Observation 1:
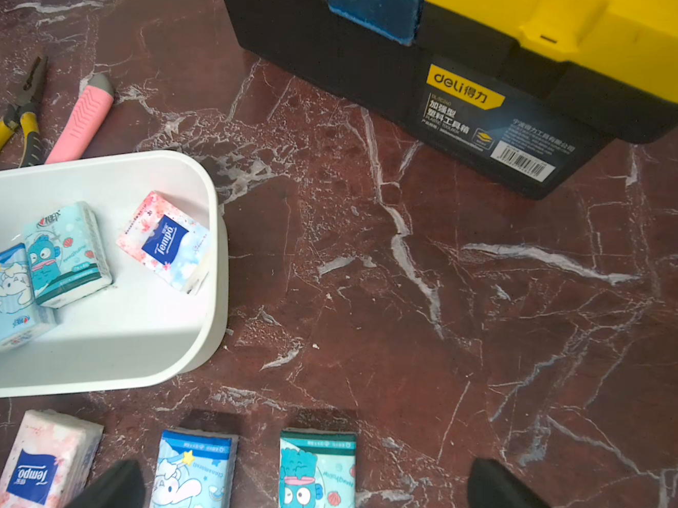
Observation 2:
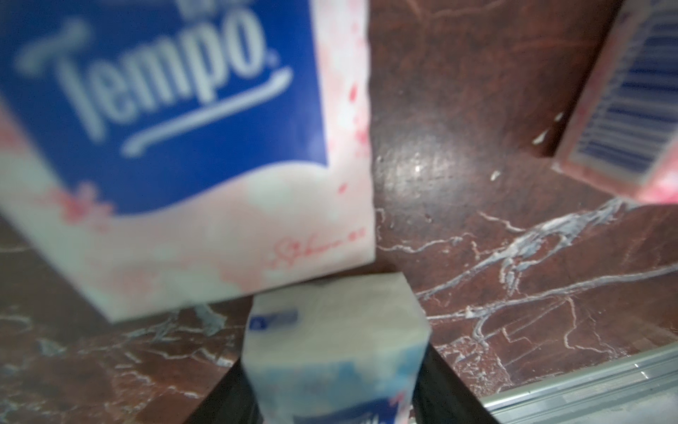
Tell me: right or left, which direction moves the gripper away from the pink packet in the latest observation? left
